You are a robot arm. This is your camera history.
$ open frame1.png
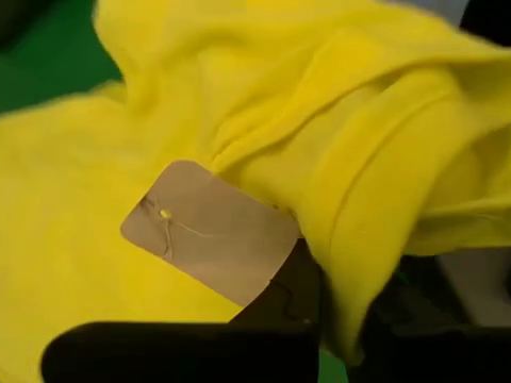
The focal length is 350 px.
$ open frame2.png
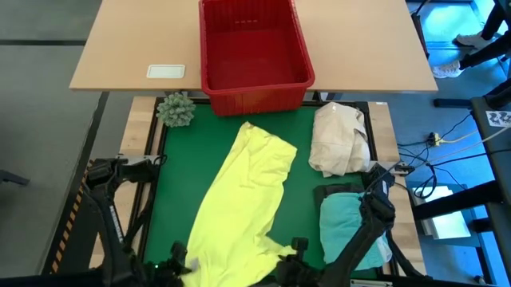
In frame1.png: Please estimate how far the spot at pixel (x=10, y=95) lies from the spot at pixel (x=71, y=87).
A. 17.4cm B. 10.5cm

B

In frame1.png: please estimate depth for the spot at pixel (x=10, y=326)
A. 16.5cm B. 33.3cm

B

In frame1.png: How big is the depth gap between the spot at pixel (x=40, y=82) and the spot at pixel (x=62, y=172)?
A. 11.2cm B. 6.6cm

B

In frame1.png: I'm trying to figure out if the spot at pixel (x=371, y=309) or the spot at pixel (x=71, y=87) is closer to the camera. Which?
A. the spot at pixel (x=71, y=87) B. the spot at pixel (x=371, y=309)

B

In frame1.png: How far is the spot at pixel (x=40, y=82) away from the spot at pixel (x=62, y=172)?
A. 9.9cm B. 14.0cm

B

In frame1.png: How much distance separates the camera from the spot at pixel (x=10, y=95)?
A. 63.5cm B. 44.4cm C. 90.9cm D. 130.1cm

B

